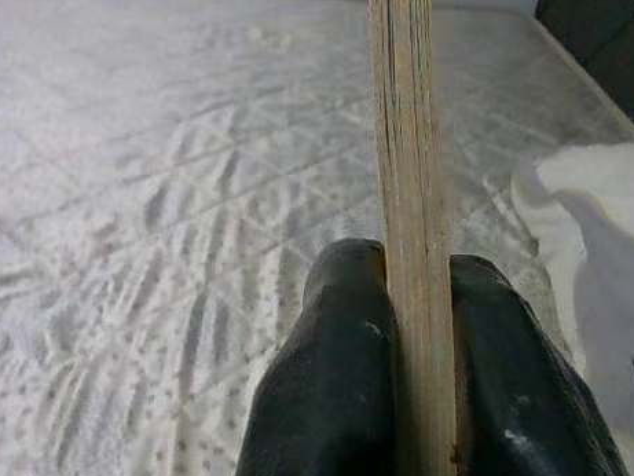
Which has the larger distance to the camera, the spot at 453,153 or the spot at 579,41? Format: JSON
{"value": "spot at 579,41"}
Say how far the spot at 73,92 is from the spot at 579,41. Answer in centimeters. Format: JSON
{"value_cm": 89.4}
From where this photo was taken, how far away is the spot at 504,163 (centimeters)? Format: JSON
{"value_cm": 75.6}
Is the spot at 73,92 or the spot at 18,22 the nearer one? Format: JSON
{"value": "spot at 73,92"}
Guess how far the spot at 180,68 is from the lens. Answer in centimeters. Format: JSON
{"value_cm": 90.7}
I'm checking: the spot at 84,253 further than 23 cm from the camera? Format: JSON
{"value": true}
